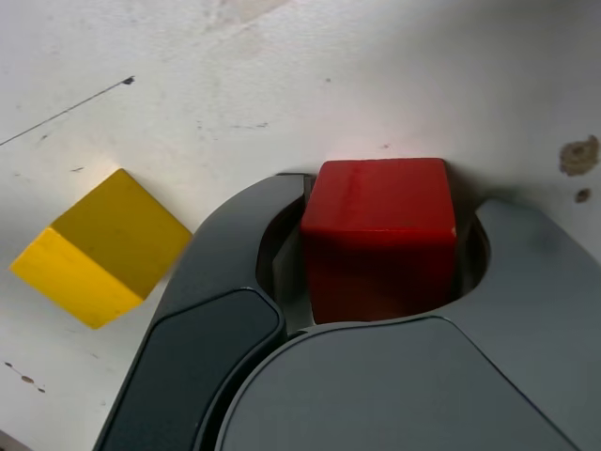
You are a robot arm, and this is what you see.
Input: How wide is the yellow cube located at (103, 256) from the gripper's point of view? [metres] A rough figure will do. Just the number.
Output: 0.04
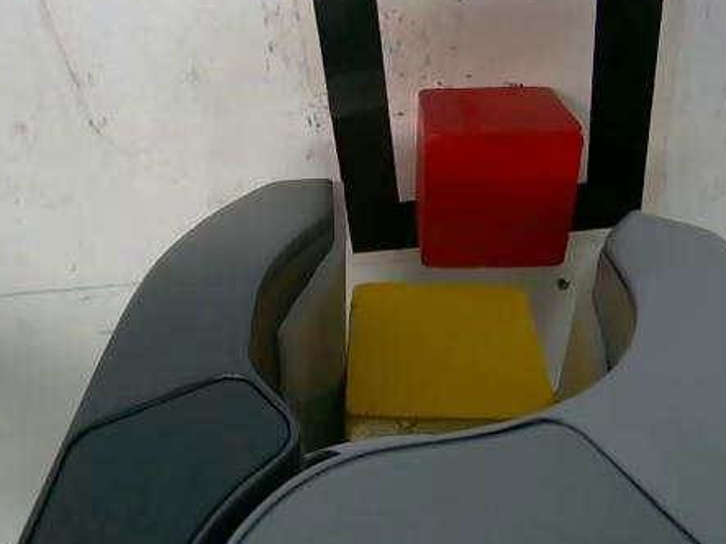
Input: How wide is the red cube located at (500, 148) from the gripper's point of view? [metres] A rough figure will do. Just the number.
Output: 0.04
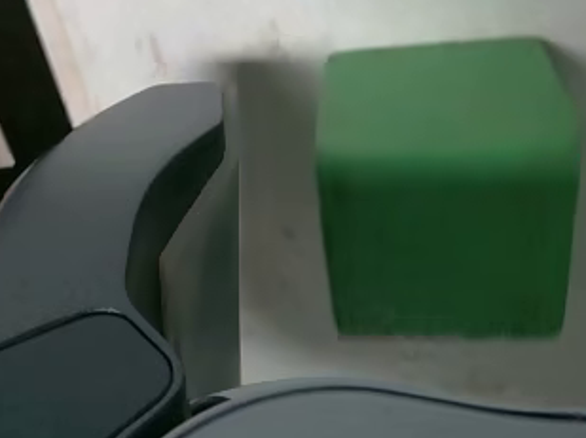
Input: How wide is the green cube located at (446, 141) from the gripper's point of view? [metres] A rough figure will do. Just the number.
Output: 0.04
